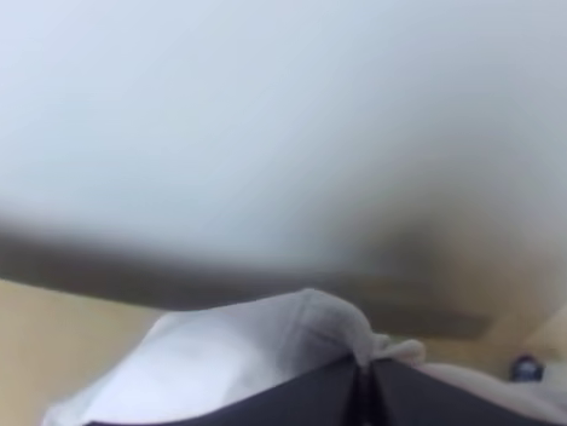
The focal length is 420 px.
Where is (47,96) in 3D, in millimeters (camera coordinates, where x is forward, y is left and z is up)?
(483, 323, 161)

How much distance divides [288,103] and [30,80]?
0.357 metres

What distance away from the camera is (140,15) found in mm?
443

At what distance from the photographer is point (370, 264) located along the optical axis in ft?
2.477

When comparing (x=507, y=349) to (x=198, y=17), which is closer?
(x=198, y=17)

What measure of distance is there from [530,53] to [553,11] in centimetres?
7.8

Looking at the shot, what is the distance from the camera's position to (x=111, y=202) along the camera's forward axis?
59.8 centimetres

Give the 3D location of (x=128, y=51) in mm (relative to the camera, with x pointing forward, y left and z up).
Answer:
(469, 198, 201)

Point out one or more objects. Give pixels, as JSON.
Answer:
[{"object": "t-shirt", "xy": [233, 352]}]

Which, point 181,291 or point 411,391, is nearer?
point 411,391

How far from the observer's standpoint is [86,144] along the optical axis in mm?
536

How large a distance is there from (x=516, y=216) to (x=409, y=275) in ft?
0.817

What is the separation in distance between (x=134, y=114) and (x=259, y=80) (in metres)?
0.169

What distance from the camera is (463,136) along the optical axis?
1.955 ft

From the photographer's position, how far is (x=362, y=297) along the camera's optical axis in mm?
816

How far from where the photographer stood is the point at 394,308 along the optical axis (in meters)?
0.859

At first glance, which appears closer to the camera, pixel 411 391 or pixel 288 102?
pixel 411 391

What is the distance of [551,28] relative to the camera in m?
0.478
